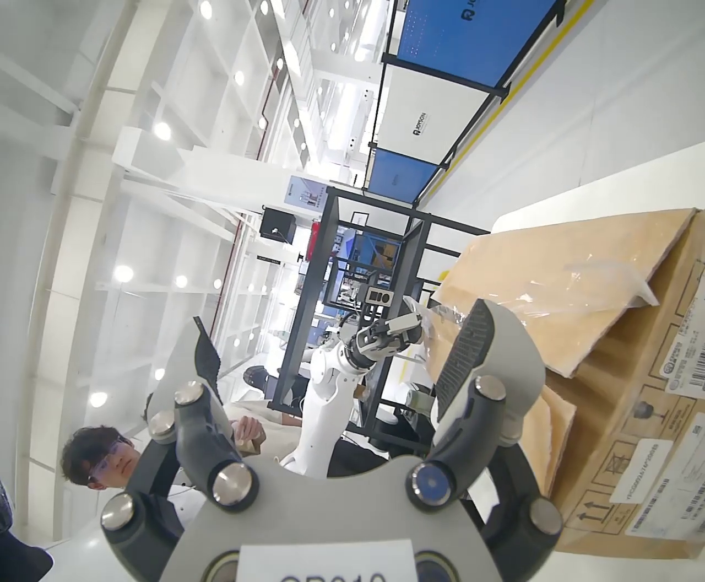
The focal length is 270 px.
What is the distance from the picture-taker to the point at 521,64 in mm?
2030

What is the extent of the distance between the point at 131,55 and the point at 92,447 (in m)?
3.32

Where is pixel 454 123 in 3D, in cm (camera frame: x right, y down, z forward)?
(126.6, -190.1, 279.7)

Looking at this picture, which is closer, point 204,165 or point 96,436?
point 96,436

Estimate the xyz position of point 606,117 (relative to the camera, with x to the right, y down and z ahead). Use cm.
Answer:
(122.3, -82.1, 106.8)

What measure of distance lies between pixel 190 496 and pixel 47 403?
2.88 metres

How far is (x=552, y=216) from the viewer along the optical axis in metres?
0.47

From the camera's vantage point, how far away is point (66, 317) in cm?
224.4

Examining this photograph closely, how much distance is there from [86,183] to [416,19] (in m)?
3.17

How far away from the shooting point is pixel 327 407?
0.57 metres

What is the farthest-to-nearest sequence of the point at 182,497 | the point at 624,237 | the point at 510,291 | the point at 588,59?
the point at 588,59 > the point at 182,497 > the point at 510,291 > the point at 624,237

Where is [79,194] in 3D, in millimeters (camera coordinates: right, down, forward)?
(-2383, -946, 2328)

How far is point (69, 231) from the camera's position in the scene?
230.7cm

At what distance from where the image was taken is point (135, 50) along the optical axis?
2245 mm

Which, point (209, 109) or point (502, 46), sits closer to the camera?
point (502, 46)

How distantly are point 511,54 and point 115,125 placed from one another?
3.50 metres

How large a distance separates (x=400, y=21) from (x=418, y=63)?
40.9 centimetres

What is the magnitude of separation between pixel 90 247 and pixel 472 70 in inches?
147.73

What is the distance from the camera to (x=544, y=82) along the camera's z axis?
5.405 ft

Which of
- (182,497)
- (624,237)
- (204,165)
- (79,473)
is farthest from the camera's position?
(204,165)

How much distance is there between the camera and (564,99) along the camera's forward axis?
139.4 cm

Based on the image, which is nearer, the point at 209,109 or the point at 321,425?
the point at 321,425

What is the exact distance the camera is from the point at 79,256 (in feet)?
7.57
